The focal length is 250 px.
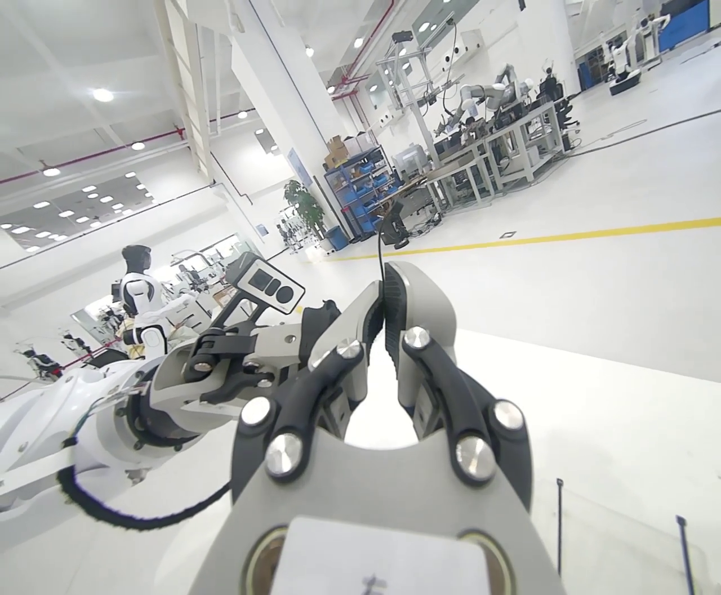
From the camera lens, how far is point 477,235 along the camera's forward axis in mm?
2739

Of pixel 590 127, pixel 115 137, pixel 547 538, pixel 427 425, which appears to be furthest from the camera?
pixel 115 137

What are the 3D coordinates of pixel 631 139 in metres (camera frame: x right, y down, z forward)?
(2.860, -1.594, 2.879)

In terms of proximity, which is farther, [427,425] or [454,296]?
[454,296]

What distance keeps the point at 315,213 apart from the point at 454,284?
158.50 inches

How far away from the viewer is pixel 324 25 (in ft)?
16.088

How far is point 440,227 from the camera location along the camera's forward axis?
3632mm

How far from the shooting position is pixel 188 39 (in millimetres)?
3822

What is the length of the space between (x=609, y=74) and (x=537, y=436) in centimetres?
704.6

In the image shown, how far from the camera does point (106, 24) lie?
342.5cm

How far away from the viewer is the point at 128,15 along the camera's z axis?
3519mm

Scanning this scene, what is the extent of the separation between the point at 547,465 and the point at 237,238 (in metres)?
7.311

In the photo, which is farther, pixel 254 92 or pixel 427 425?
pixel 254 92

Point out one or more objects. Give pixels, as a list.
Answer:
- thin black zip tie (381, 268)

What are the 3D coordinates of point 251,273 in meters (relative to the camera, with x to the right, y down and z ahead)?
(-0.117, -0.004, 0.225)

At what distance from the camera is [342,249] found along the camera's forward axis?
17.325 ft

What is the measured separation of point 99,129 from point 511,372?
25.032 feet

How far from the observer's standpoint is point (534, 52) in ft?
14.982
